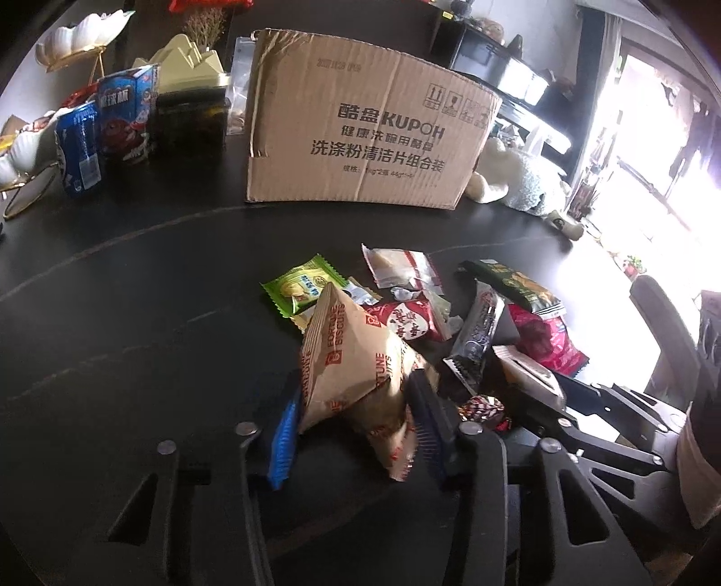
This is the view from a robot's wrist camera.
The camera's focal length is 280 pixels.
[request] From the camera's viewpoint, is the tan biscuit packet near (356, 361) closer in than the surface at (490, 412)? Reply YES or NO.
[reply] YES
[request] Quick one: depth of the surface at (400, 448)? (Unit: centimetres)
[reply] Roughly 10.6 centimetres
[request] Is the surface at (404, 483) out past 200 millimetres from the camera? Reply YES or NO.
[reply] NO
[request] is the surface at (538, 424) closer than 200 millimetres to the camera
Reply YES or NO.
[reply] YES
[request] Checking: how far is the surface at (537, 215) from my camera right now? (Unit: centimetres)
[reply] Roughly 42.4 centimetres
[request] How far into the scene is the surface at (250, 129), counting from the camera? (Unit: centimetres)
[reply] Roughly 16.6 centimetres
